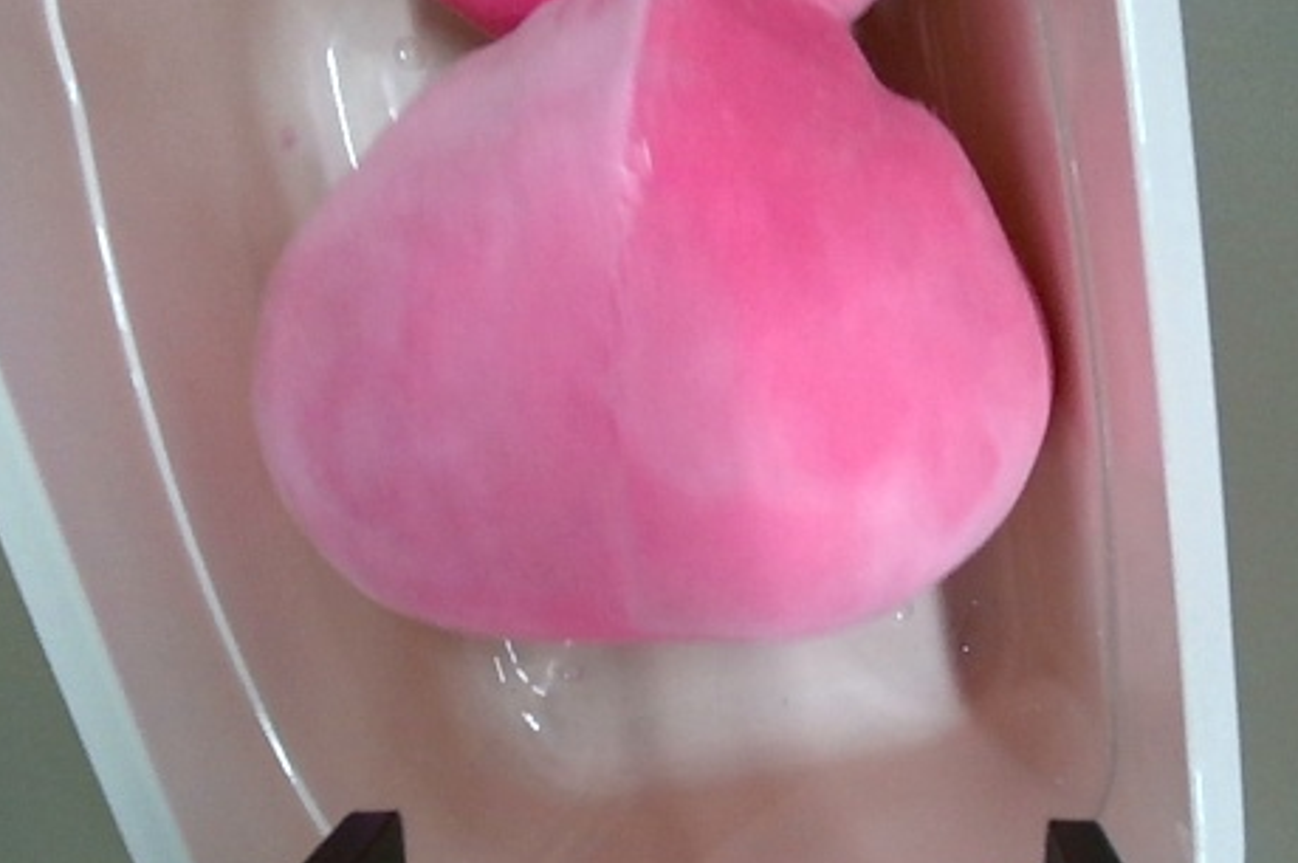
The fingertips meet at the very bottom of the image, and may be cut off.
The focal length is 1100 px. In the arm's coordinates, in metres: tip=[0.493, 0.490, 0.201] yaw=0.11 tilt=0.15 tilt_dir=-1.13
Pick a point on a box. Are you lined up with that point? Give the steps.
Box: pixel (1175, 334)
Spot straight below the gripper: (737, 645)
Offset right in the image ≈ 0.087 m
Offset up in the image ≈ 0.067 m
Image right, in the arm's axes = (cos(yaw), sin(yaw)) = (cos(0.11), sin(0.11)) = (0.994, 0.110)
Image up, in the arm's axes = (-sin(yaw), cos(yaw)) = (-0.110, 0.994)
Move = offset right × image right + offset up × image up = 0.087 × (0.994, 0.110) + 0.067 × (-0.110, 0.994) = (0.079, 0.076) m
Goal = tip + move = (0.493, 0.490) + (0.079, 0.076) = (0.572, 0.566) m
Length of the move = √(0.079² + 0.076²) = 0.110 m
Lined up (within 0.02 m)? 0.110 ≥ 0.02, so no
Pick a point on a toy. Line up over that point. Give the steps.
Toy: pixel (647, 334)
Spot straight below the gripper: (737, 645)
Offset right in the image ≈ -0.015 m
Offset up in the image ≈ 0.069 m
Image right, in the arm's axes = (cos(yaw), sin(yaw)) = (cos(0.11), sin(0.11)) = (0.994, 0.110)
Image up, in the arm's axes = (-sin(yaw), cos(yaw)) = (-0.110, 0.994)
Move = offset right × image right + offset up × image up = -0.015 × (0.994, 0.110) + 0.069 × (-0.110, 0.994) = (-0.022, 0.067) m
Goal = tip + move = (0.493, 0.490) + (-0.022, 0.067) = (0.471, 0.557) m
Length of the move = √((-0.022)² + 0.067²) = 0.071 m
Lined up before the move (within 0.02 m)? 0.071 ≥ 0.02, so no
